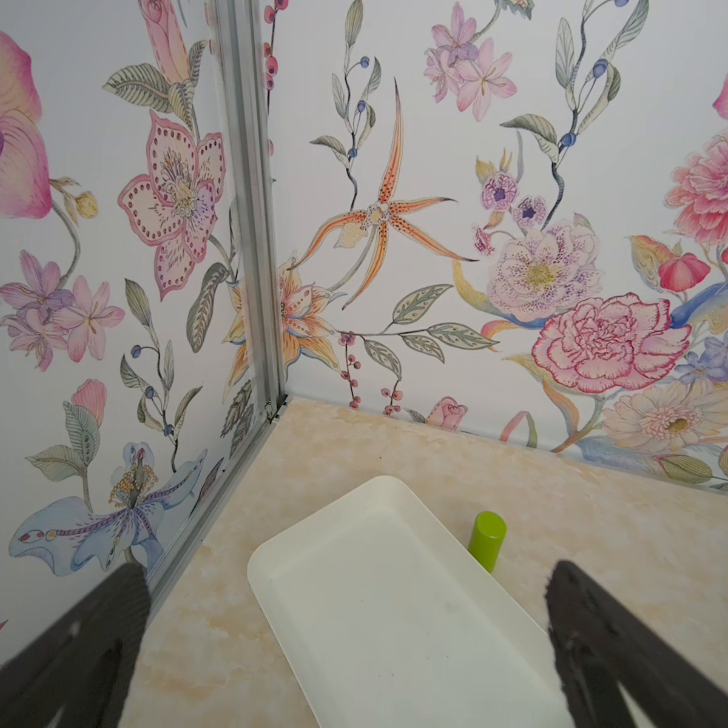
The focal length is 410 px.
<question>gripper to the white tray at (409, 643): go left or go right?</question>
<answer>right</answer>
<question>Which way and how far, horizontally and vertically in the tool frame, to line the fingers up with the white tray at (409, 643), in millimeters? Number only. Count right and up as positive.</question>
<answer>54, -294</answer>
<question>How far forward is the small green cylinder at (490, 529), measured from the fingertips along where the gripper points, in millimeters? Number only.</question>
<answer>220</answer>
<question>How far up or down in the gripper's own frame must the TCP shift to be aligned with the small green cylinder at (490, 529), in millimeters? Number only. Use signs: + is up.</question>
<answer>-233</answer>
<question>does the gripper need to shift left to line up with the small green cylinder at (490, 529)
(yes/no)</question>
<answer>no</answer>
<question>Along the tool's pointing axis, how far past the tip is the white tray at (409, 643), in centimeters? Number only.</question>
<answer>16</answer>
